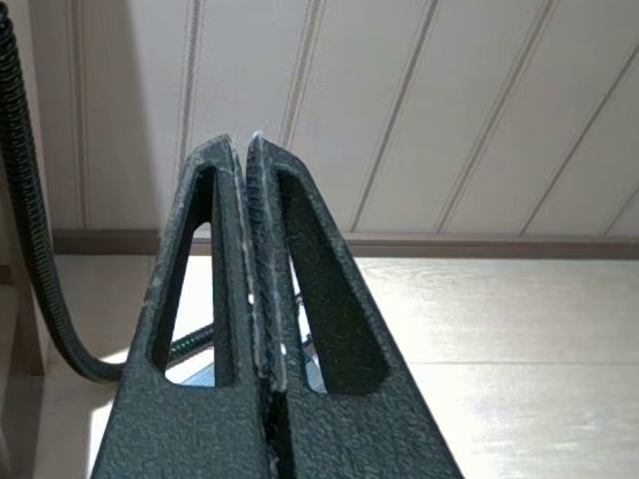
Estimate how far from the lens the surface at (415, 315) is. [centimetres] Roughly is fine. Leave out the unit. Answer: 108
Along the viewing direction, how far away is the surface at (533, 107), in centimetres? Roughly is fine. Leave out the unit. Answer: 99
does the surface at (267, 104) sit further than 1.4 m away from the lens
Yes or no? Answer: no
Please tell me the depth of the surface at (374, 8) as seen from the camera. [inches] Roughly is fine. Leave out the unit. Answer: 33
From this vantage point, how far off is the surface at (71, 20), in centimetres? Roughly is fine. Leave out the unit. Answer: 76
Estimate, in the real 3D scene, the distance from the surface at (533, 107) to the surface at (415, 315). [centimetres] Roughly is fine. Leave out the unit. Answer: 31
